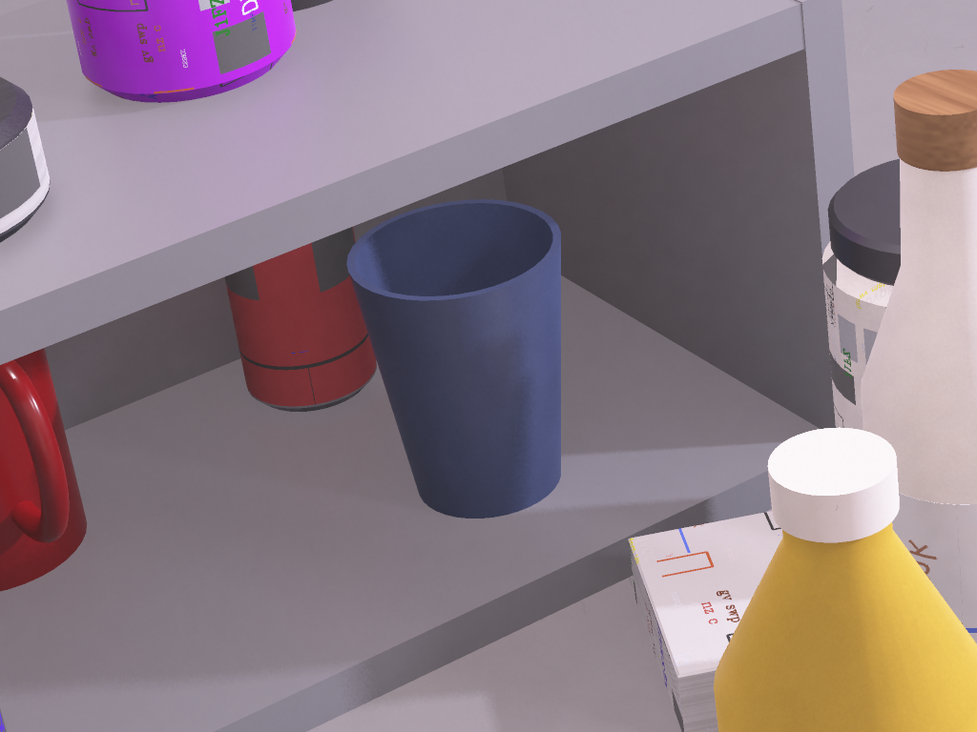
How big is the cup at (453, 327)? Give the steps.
Real size: about 11.5 cm
Edges: (453, 201), (453, 516)
Size in pixels = 516 - 201 = 315 px
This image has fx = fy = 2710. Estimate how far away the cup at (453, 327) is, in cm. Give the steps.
Depth = focal length * real size / size in pixels = 2710 * 11.5 / 315 = 98.9 cm
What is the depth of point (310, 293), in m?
1.044
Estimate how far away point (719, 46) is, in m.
0.906
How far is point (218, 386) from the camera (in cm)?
110.0
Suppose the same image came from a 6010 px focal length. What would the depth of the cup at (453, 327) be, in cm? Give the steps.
Depth = focal length * real size / size in pixels = 6010 * 11.5 / 315 = 219.4 cm
